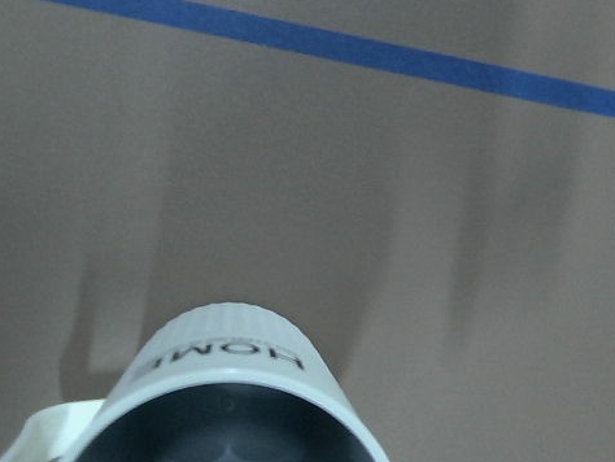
How far is the surface at [249, 136] from the surface at [136, 147]?

1.6 inches

distance camera the surface at [430, 199]

9.1 inches

How far back from the lens is the surface at [116, 5]?

8.4 inches

i need the depth for the surface at [249, 136]

8.8 inches

Depth estimate for the surface at [27, 392], please.

8.6 inches

The surface at [66, 357] is how far from the camera?

8.6 inches

Estimate depth: the surface at [26, 286].

8.5 inches

How distant is the surface at [26, 286] from the surface at [27, 392]?

1.6 inches

